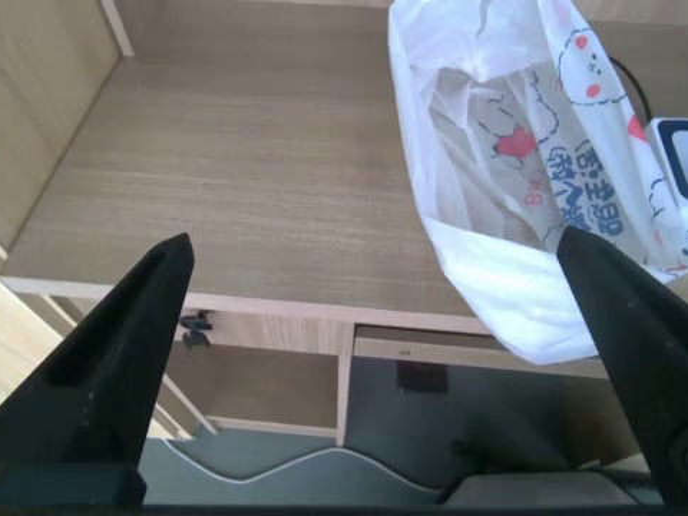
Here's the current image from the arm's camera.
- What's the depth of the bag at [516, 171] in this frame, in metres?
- Roughly 0.479 metres
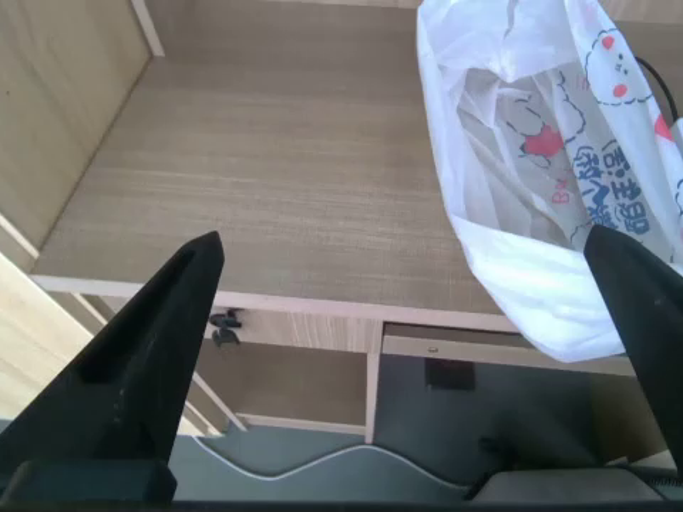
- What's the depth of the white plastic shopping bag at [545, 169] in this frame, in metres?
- Roughly 0.467 metres
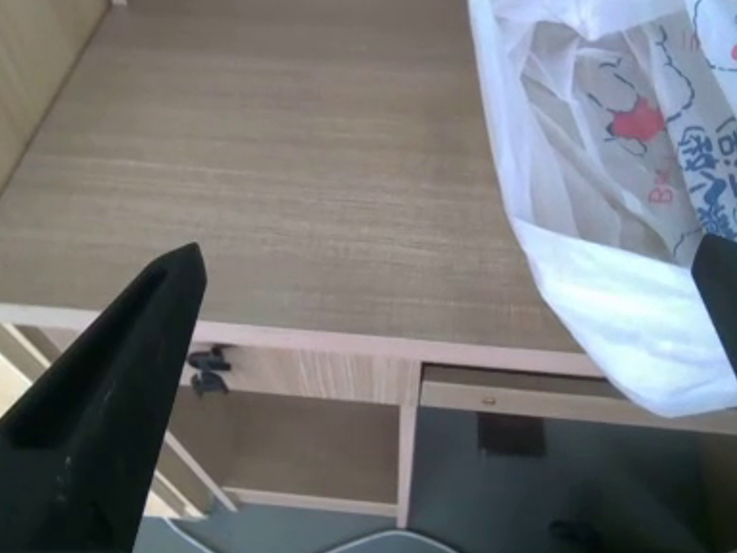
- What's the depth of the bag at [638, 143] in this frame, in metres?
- Roughly 0.478 metres
